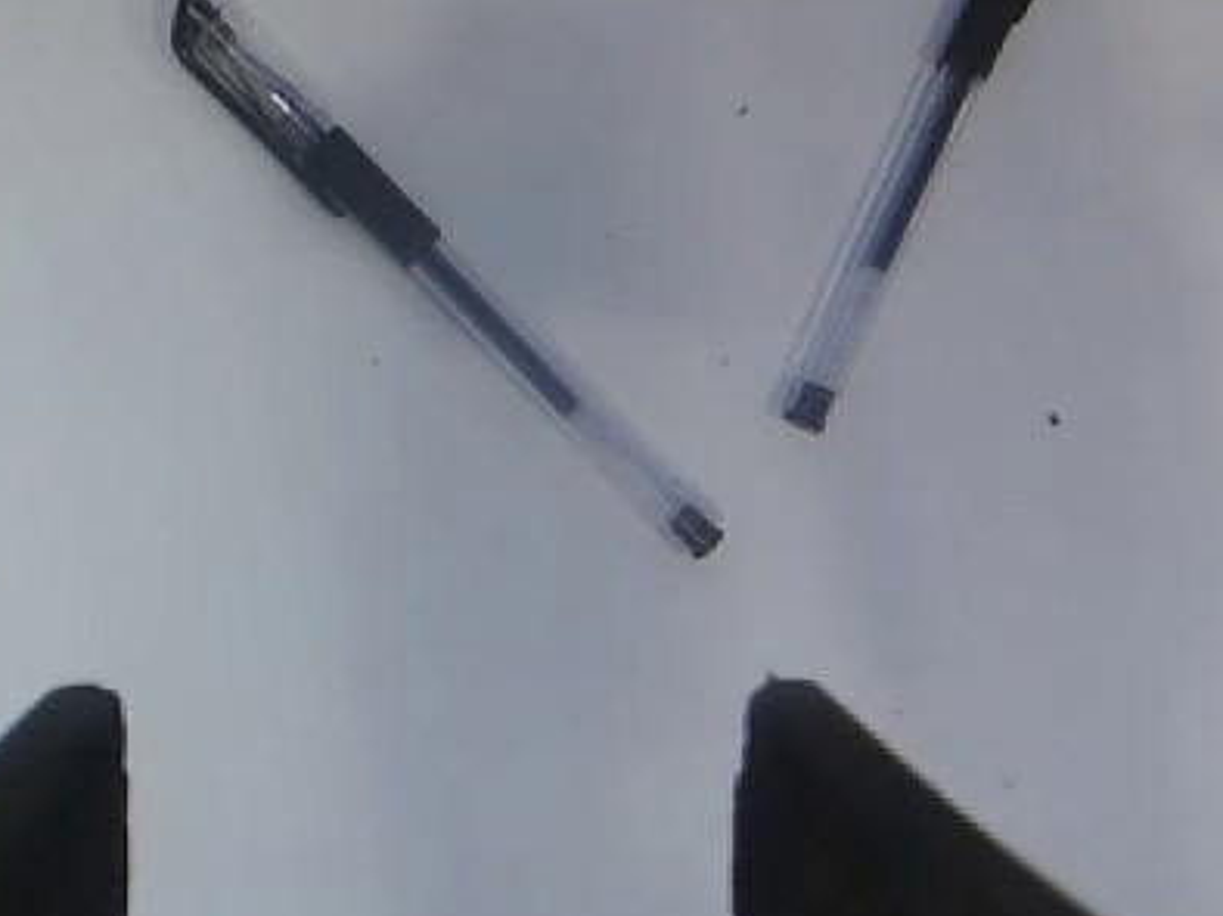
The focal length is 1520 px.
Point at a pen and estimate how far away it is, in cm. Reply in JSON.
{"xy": [333, 169], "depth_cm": 29.7}
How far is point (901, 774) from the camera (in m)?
0.102
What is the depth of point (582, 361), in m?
0.310
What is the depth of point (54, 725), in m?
0.109
